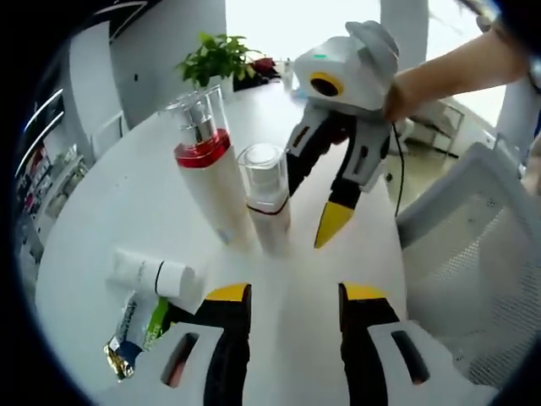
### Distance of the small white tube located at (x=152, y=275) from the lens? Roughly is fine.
6 inches from the camera.

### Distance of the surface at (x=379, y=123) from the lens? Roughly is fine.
5 inches from the camera.

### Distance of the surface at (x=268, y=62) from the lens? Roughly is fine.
38 inches from the camera.

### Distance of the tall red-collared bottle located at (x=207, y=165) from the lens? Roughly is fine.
4 inches from the camera.

